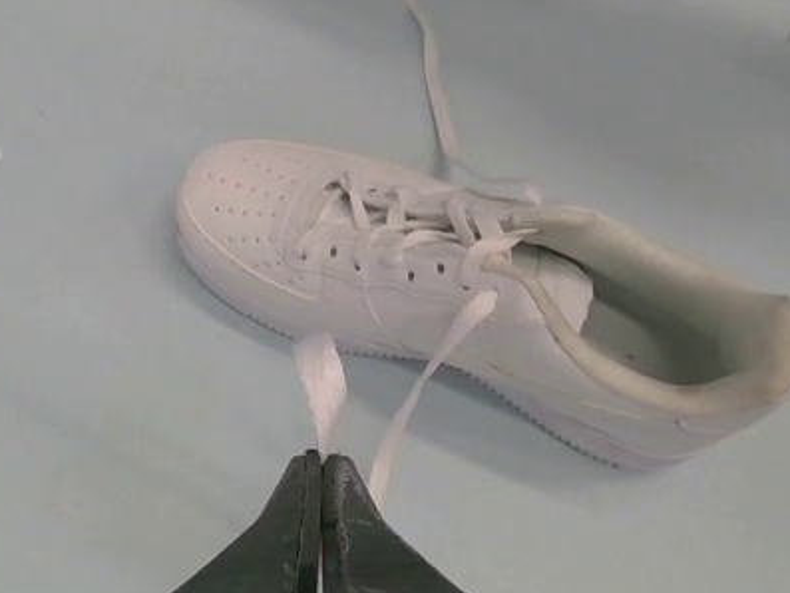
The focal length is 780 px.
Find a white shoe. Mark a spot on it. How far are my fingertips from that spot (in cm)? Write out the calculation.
Where the fingertips would meet: at (319, 474), depth ~ 14.9 cm
White shoe: at (271, 245), depth ~ 34.7 cm
Ahead = object depth - fingertip depth = 34.7 - 14.9 = 19.8 cm
Right of the fingertips ~ -2.4 cm
Down from the fingertips ~ -7.8 cm
Total distance = sqrt(ahead**2 + right**2 + down**2) = sqrt(19.8**2 + (-2.4)**2 + (-7.8)**2) = 21.4 cm
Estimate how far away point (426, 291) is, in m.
0.308
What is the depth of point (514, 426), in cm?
38.3
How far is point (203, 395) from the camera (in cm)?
39.6
